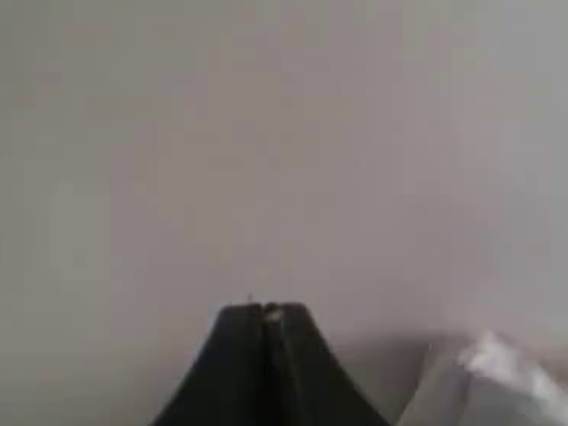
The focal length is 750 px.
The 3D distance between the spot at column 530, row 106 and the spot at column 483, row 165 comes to 1.8 in.
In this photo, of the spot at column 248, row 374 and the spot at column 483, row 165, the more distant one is the spot at column 483, row 165.
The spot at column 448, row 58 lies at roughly 17.4 in from the camera.
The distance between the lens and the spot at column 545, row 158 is 18.2 in.
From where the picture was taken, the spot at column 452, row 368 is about 17.6 in away.
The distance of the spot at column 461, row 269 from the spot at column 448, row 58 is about 5.1 in.
